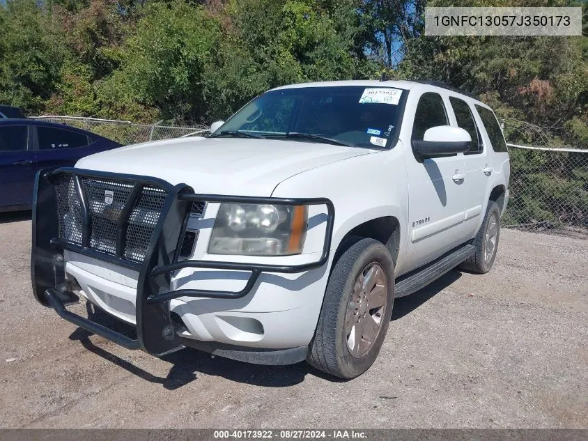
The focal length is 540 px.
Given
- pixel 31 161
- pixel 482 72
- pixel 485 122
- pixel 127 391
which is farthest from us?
pixel 482 72

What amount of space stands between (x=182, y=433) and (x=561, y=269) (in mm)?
5458

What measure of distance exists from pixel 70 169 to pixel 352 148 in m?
1.88

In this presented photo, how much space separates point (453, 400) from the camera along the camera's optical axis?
3407mm

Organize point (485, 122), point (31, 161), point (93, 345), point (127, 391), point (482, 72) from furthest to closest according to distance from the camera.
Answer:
point (482, 72)
point (31, 161)
point (485, 122)
point (93, 345)
point (127, 391)

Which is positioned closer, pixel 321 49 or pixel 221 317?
pixel 221 317

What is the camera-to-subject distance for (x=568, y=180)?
876 cm

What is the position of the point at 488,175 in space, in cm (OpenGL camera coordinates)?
(202, 46, -563)

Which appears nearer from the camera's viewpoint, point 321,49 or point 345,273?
point 345,273

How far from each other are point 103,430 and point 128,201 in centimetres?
126

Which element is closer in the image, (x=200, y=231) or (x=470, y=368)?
(x=200, y=231)

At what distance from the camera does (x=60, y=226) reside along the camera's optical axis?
3546 mm

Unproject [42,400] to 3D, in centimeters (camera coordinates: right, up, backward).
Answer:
(-151, -108, -324)

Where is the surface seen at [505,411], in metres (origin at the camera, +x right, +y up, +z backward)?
(1.29, -1.16, -3.31)

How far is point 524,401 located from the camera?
344 centimetres

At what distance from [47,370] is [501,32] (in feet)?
37.5

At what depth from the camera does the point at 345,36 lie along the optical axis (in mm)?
14415

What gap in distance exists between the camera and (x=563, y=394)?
356 cm

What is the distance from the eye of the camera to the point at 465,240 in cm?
547

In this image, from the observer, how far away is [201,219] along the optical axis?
2.87m

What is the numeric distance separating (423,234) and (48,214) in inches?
106

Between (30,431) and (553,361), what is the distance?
356cm

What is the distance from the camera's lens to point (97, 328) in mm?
3163
